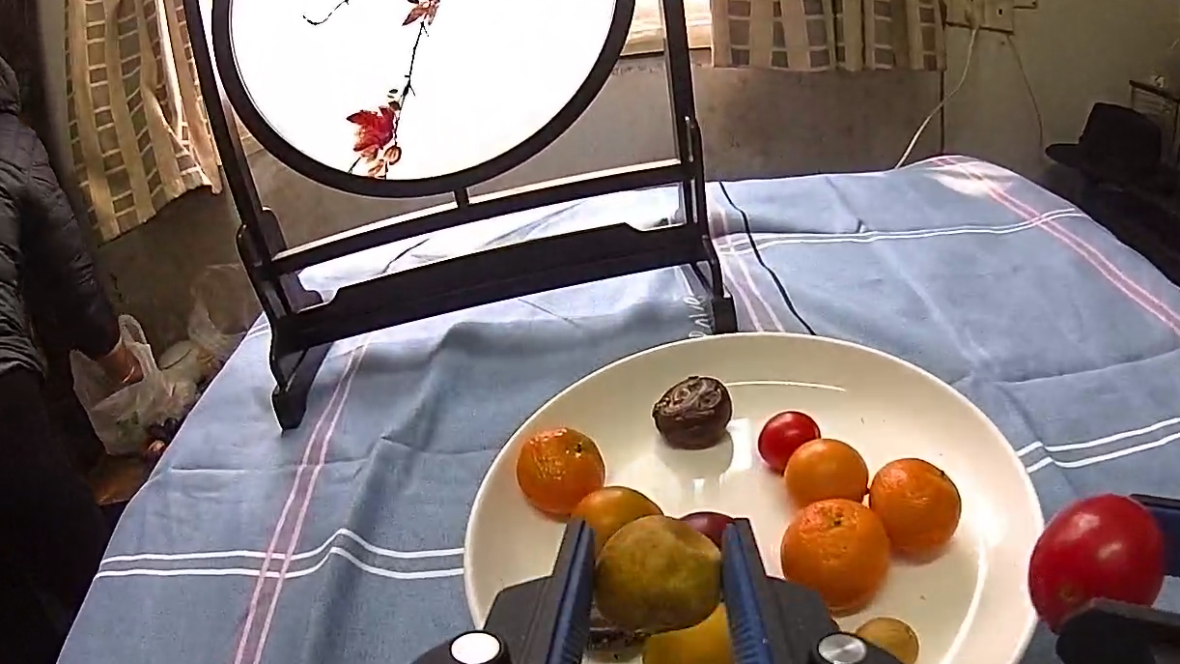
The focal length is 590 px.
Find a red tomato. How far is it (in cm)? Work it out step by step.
Position in the image: (790, 429)
Endpoints: (762, 457), (807, 416)
Apparent size = sqrt((807 - 762)^2 + (457 - 416)^2) = 61 px
Physical size ≈ 3.0 cm
Distance = focal length * physical size / apparent size = 590 * 3.0 / 61 = 29.0 cm
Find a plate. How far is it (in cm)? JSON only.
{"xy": [962, 599], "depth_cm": 21.9}
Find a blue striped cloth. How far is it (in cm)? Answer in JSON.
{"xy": [265, 551], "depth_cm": 28.3}
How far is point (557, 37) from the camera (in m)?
0.355
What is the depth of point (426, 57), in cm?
33.7
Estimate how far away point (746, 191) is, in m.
0.630
